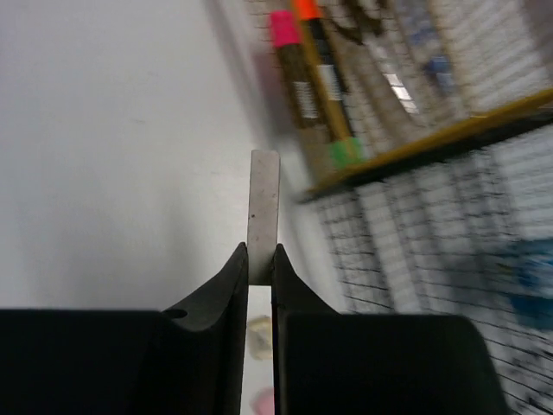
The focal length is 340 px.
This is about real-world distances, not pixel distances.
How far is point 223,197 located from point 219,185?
0.012 m

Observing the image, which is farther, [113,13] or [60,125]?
[113,13]

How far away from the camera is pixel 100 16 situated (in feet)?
1.031

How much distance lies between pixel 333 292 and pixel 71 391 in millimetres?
320

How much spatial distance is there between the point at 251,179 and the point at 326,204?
0.212m

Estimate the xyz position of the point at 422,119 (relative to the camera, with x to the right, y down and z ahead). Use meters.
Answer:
(0.153, -0.098, 0.355)

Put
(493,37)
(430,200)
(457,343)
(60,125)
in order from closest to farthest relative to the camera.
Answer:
(457,343) → (60,125) → (430,200) → (493,37)

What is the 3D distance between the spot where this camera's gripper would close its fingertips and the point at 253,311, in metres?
0.181

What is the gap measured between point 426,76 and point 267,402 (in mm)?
347

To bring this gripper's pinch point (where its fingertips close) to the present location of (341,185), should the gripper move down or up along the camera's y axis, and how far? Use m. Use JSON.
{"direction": "up", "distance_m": 0.041}

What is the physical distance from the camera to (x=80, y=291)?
284 millimetres

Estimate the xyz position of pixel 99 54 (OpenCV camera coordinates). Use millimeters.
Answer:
(-164, -147, 310)

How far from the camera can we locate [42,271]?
0.916 feet

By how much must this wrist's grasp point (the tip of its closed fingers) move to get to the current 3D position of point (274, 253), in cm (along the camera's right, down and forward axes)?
(0.5, -0.1, -1.7)

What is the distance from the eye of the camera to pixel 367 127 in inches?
13.63

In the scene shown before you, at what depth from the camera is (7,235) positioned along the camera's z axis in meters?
0.277

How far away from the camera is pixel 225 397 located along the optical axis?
0.232 feet

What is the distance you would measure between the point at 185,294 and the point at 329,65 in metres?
0.243

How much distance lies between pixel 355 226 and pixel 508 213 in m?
0.185

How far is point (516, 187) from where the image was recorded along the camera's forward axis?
385mm

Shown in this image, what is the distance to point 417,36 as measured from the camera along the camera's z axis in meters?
0.340

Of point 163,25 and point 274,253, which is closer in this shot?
point 274,253

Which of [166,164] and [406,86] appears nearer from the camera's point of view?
[166,164]

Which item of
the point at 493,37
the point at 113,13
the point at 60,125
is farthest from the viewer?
the point at 493,37

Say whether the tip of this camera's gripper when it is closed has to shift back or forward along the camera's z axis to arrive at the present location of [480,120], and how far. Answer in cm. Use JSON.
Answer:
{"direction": "forward", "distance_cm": 6.1}

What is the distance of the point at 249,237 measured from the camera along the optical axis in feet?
0.442

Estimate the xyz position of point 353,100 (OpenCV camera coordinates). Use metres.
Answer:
(0.079, -0.114, 0.344)
